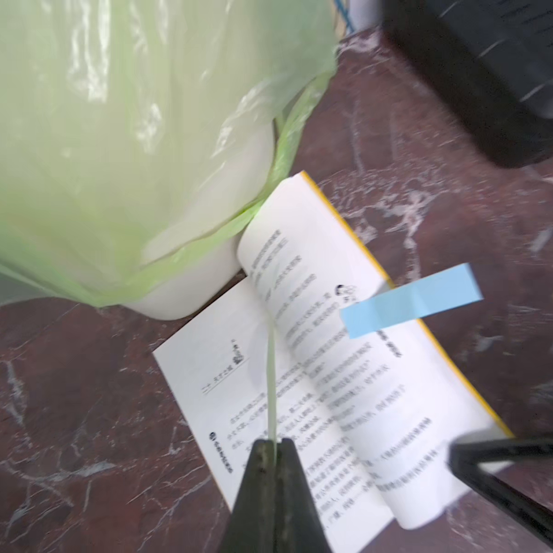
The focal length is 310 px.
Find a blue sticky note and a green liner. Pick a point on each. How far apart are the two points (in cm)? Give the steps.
Blue sticky note: at (412, 298), depth ≈ 17.6 cm
Green liner: at (21, 143), depth ≈ 10.0 cm
Gap across the image ≈ 16.9 cm
Depth gap = 17.6 - 10.0 = 7.6 cm
Distance = √(gap across the image² + depth gap²) = √(16.9² + 7.6²) = 18.5 cm
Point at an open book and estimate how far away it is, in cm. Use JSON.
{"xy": [308, 364], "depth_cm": 22.0}
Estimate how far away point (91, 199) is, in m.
0.12
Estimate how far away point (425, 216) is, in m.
0.32
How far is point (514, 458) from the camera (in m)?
0.17
